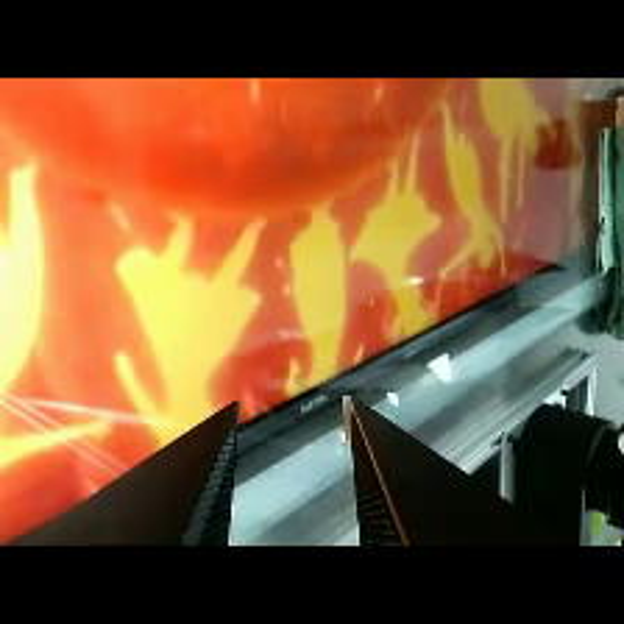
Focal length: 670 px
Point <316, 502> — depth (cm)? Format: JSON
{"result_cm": 49.8}

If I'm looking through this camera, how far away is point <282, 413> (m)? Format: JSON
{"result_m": 0.475}

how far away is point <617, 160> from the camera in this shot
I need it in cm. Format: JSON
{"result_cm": 77.7}

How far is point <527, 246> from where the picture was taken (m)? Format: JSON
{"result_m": 0.696}

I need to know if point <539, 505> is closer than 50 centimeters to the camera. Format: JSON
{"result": false}

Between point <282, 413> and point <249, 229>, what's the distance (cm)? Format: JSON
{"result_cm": 14.1}

